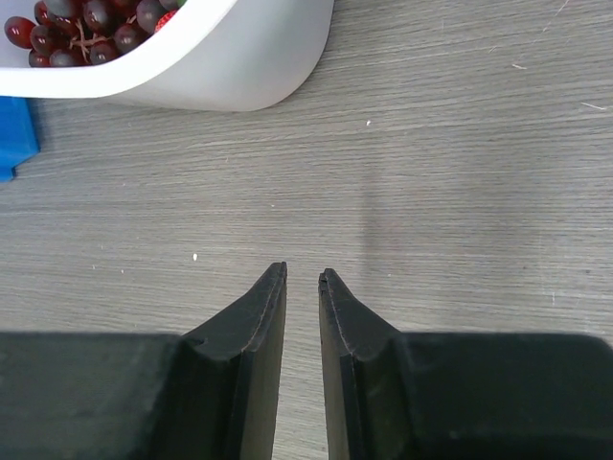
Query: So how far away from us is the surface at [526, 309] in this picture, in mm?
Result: ~229 millimeters
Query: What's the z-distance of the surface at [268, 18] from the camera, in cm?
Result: ~17.0 centimeters
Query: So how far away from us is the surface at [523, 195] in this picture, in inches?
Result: ~8.9 inches
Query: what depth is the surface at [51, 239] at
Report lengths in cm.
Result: ~36.3 centimeters
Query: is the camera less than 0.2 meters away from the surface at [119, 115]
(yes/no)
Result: no
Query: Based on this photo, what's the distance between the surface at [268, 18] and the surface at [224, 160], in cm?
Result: ~14.0 centimeters
